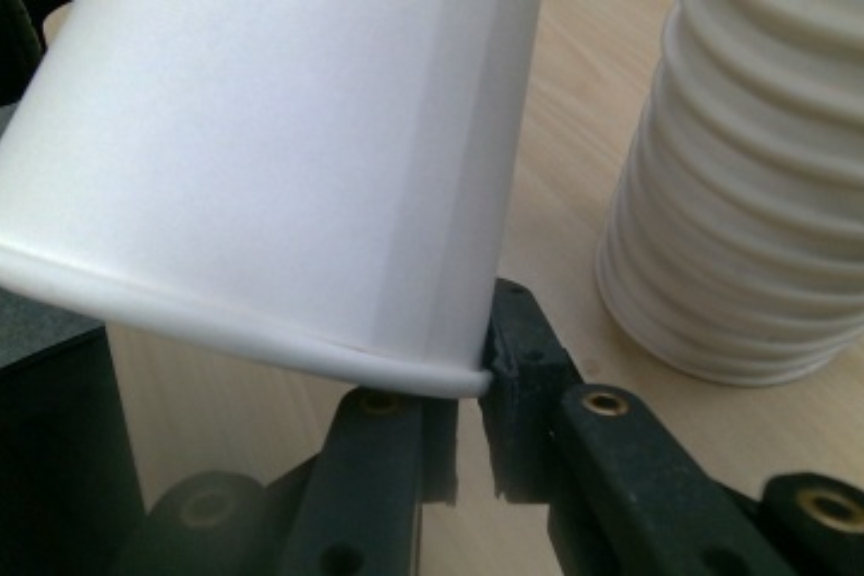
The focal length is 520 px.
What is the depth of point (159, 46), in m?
0.066
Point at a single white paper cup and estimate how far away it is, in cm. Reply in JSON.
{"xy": [243, 181], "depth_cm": 6.5}
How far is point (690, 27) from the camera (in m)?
0.113
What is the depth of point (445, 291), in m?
0.076
